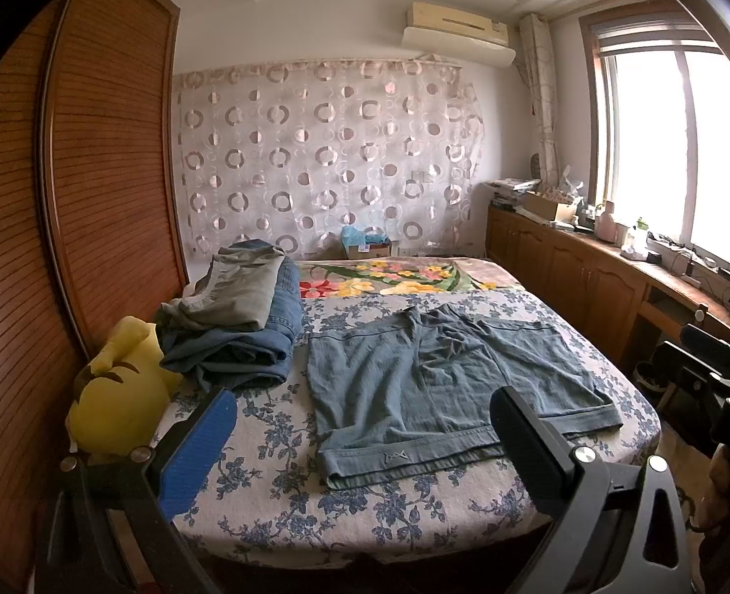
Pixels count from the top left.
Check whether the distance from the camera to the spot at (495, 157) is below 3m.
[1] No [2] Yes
2
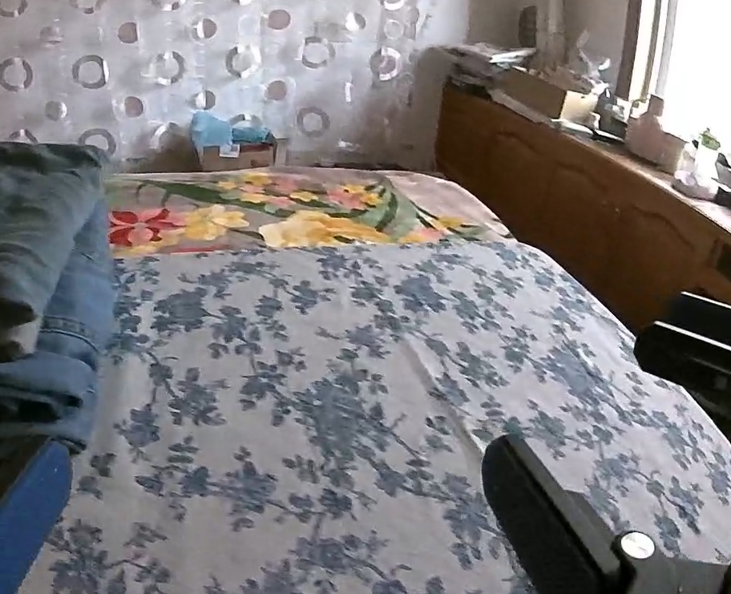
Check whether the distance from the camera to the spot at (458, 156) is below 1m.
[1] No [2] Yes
1
